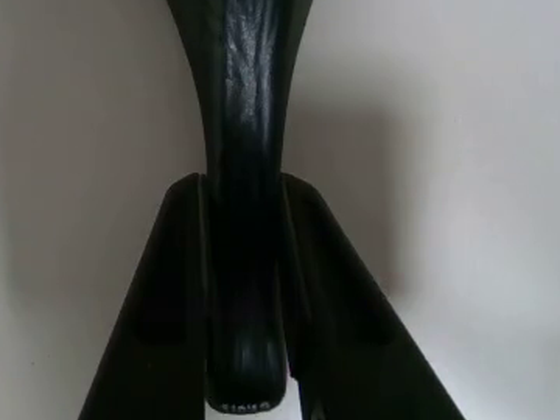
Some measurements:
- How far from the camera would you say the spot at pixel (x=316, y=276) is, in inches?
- 3.9 in.
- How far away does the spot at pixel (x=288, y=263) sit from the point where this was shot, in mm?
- 107 mm.
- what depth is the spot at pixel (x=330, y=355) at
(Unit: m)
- 0.083 m.
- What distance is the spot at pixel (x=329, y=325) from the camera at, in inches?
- 3.6 in.
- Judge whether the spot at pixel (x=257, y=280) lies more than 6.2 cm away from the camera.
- Yes.
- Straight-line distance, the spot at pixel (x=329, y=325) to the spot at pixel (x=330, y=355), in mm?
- 8 mm.
